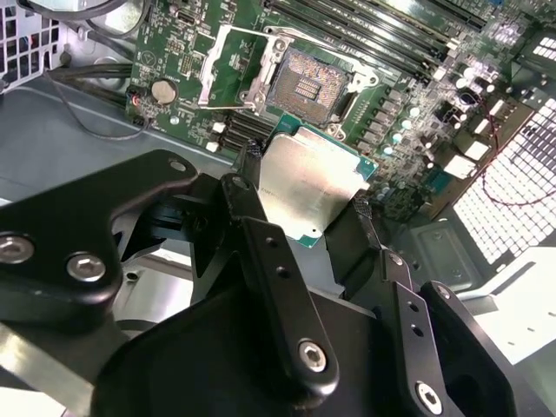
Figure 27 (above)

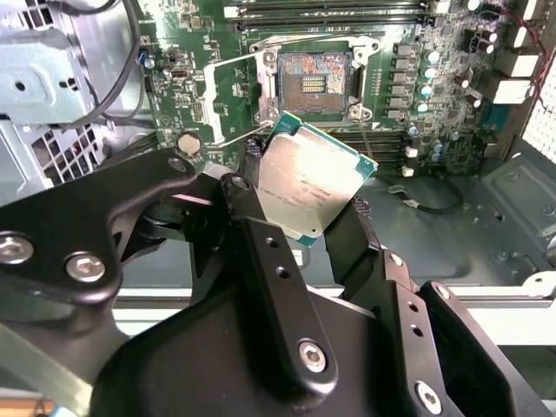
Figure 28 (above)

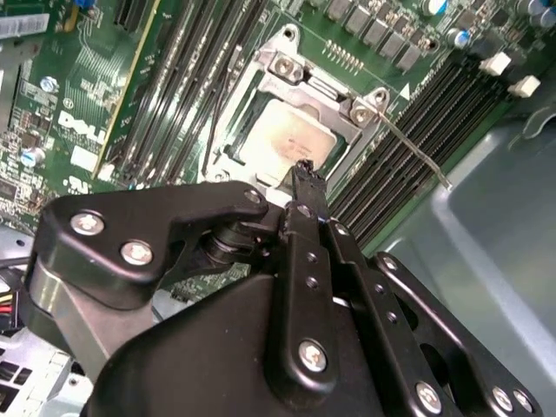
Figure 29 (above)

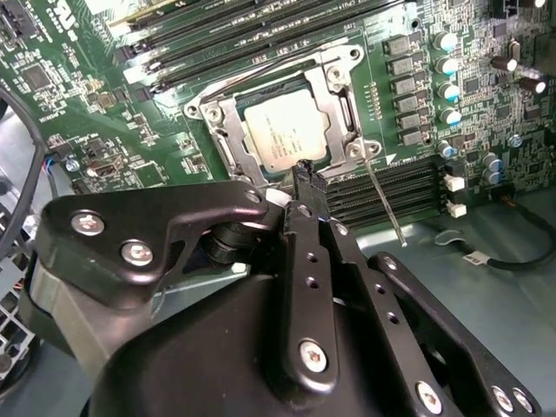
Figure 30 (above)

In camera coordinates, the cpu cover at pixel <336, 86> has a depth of 18.7cm.
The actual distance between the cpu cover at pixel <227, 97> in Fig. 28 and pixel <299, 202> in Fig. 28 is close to 17.9cm.
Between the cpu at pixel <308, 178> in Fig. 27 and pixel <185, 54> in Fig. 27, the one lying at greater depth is pixel <185, 54> in Fig. 27.
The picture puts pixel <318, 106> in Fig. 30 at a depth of 18.7cm.
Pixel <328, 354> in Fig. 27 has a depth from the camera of 6.5cm.
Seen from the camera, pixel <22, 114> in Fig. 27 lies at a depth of 26.6cm.
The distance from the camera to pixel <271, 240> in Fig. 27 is 8.8cm.
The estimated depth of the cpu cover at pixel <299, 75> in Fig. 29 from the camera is 17.0cm.
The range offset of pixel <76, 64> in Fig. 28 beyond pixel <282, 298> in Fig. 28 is 14.0cm.
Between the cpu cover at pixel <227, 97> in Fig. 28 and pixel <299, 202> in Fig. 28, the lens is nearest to pixel <299, 202> in Fig. 28.
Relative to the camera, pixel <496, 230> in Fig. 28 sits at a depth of 25.4cm.
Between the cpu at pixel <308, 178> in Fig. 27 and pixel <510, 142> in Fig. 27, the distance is 22.5cm.
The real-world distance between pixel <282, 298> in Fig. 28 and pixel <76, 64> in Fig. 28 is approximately 21.8cm.
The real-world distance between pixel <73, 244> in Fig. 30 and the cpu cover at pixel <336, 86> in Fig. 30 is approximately 15.8cm.
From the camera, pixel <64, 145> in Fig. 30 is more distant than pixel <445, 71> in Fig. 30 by 3.2cm.
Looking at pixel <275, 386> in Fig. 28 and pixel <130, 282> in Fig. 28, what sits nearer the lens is pixel <275, 386> in Fig. 28.
